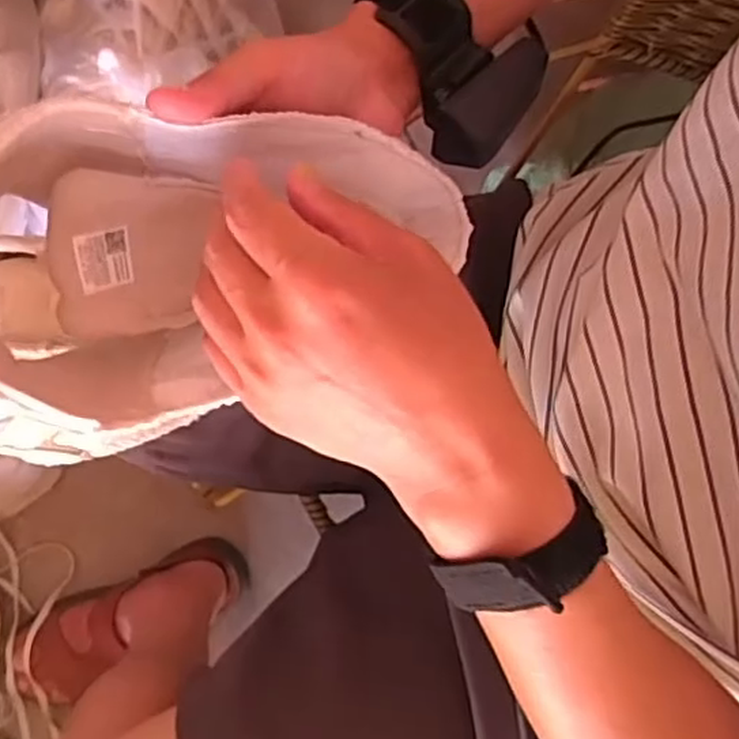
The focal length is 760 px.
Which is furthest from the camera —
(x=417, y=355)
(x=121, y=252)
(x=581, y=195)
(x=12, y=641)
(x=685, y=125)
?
(x=12, y=641)

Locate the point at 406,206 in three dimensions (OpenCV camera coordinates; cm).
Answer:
(1.6, -7.9, 36.4)

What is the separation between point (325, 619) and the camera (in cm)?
49.0

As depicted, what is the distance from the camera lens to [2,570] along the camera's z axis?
2.791 feet

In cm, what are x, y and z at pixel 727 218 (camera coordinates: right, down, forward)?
(14.8, -6.6, 34.4)

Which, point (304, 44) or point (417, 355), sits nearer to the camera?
point (417, 355)

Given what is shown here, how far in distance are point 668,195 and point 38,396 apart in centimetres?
29.6

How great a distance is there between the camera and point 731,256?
341 millimetres

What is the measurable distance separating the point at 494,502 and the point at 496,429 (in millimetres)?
26

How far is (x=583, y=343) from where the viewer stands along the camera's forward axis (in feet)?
1.330

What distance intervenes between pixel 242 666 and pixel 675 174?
0.363m

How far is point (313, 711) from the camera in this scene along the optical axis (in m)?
0.451

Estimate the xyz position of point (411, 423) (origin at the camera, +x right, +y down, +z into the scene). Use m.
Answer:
(0.013, 0.018, 0.277)

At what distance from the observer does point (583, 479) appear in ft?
1.347

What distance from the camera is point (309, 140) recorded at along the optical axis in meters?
0.331

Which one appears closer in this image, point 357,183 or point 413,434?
point 413,434

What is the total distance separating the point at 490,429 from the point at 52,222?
198 millimetres

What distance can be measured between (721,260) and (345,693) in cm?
30.9

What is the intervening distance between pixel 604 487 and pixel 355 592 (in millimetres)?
180

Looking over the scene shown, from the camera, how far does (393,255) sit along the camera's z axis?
0.284 m

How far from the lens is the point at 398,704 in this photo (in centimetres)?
46.5

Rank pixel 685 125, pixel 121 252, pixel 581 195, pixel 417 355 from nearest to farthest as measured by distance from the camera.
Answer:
1. pixel 417 355
2. pixel 121 252
3. pixel 685 125
4. pixel 581 195

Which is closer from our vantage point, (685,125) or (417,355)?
(417,355)
